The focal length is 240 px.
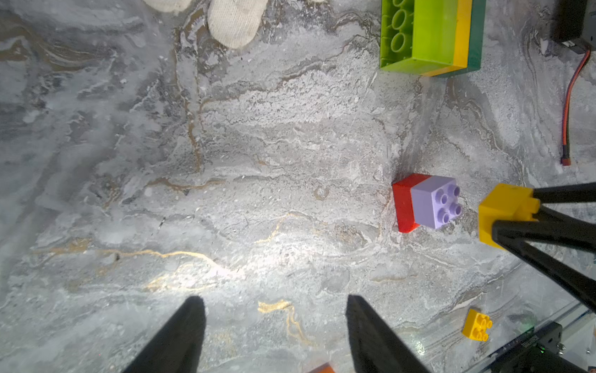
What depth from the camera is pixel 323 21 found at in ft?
0.575

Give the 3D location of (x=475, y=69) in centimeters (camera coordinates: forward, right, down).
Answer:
(22.2, 15.5, -9.8)

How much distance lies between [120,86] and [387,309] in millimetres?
286

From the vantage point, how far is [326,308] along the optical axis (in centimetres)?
21.7

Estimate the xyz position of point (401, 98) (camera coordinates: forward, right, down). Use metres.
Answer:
(0.224, 0.093, -0.076)

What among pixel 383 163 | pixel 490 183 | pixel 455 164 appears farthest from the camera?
pixel 490 183

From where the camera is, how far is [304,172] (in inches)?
7.29

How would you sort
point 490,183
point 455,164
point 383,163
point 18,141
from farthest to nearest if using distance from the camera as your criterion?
point 490,183, point 455,164, point 383,163, point 18,141

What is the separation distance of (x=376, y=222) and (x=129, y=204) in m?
0.198

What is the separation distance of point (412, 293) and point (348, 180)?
15.1 centimetres

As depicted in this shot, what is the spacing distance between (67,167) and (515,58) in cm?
44.6

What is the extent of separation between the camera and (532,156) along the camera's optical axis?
1.157ft

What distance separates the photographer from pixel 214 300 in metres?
0.165

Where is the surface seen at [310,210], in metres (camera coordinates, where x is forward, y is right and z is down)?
(0.193, 0.008, 0.017)

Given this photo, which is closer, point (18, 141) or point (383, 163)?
point (18, 141)

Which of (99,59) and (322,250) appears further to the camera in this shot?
(322,250)

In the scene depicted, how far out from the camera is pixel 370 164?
217 mm

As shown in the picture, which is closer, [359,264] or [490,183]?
[359,264]

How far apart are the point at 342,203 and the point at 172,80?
0.500ft

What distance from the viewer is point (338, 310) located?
0.224m

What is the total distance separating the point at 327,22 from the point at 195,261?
0.187 metres

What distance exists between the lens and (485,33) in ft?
0.884

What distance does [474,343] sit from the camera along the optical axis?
0.348 m
